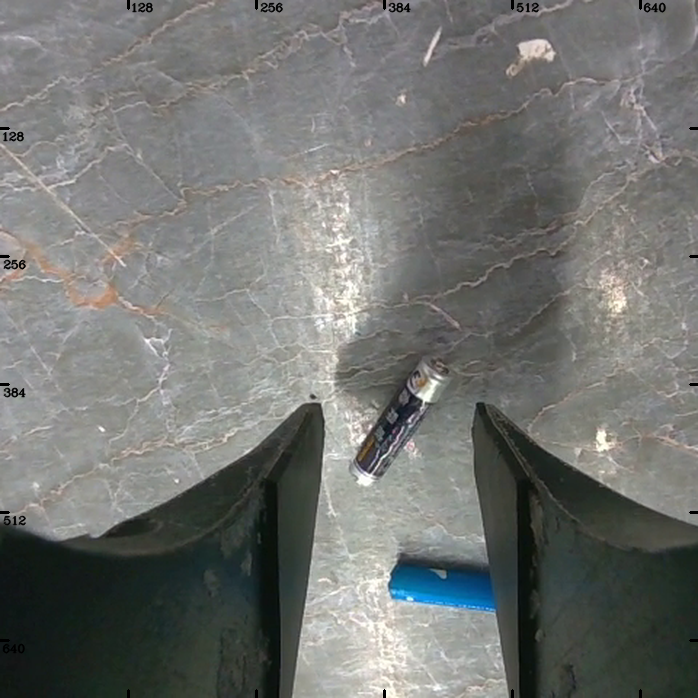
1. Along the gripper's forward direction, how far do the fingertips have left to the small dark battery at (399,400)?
0.006 m.
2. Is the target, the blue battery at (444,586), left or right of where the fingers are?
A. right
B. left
A
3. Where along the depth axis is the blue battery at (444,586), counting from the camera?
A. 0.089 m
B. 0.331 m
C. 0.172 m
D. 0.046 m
C
